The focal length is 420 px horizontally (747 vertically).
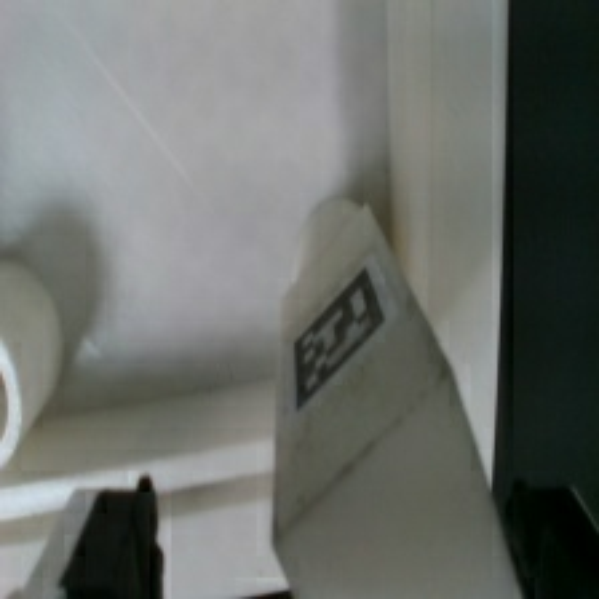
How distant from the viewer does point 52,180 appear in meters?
0.140

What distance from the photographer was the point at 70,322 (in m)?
0.149

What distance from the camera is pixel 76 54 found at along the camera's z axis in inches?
5.23

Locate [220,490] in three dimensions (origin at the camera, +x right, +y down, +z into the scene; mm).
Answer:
(-27, 35, 136)

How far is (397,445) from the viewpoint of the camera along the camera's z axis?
0.208 ft

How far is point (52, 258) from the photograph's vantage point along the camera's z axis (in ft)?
0.473

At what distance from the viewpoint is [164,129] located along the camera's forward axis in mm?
138

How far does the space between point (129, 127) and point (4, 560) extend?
0.090m

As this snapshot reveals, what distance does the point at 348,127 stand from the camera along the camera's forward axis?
0.461 ft

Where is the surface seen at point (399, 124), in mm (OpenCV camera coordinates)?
(29, -29, 126)

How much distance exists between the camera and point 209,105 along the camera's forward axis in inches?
5.41

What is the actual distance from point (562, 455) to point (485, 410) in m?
0.061

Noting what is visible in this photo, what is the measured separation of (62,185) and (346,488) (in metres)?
0.120

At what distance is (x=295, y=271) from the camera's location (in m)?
0.144

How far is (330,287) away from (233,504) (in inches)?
2.16

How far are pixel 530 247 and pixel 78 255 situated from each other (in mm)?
158

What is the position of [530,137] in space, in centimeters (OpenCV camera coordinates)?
(7.8, -3.0, 14.5)

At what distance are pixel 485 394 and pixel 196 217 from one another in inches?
3.91

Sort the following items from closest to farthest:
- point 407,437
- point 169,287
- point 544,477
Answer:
point 407,437, point 169,287, point 544,477

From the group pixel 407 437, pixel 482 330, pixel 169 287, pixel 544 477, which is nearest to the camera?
pixel 407 437

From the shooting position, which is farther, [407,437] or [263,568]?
[263,568]

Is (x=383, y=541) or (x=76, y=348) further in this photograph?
(x=76, y=348)

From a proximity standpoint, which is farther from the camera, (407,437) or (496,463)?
(496,463)
